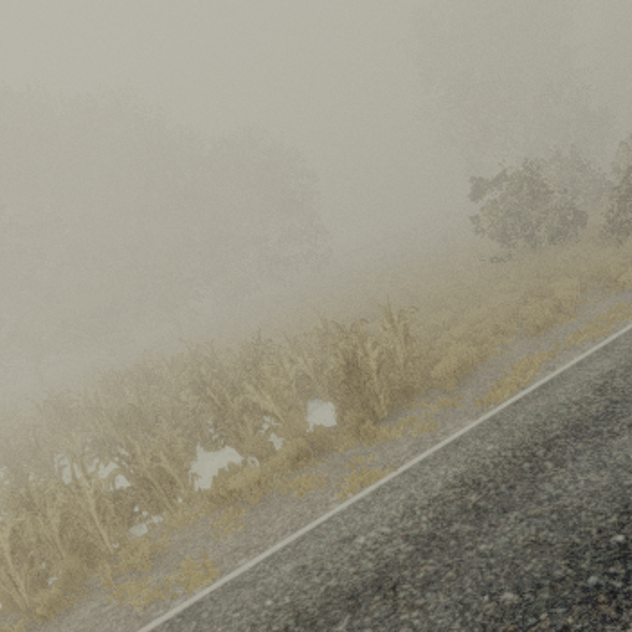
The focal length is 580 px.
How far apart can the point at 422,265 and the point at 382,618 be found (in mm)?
25625

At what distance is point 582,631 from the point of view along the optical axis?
4.00m

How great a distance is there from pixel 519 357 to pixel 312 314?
635 inches

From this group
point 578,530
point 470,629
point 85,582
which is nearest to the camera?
point 470,629

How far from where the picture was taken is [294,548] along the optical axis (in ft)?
22.2

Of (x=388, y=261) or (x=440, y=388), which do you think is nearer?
(x=440, y=388)

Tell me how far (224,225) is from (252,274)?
3984 millimetres

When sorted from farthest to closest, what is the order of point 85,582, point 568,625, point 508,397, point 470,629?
1. point 508,397
2. point 85,582
3. point 470,629
4. point 568,625

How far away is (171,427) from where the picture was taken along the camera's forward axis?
12659 mm

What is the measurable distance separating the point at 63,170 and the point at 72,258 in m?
5.76

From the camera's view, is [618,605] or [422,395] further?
[422,395]

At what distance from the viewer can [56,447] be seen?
17483 mm

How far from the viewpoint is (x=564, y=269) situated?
1629 centimetres

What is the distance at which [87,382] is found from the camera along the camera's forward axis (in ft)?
101

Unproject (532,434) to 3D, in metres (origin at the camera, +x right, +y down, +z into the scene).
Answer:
(2.82, 1.57, 7.40)

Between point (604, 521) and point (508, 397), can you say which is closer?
point (604, 521)

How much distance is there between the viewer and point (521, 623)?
14.0ft

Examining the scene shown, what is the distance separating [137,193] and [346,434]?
1255 inches
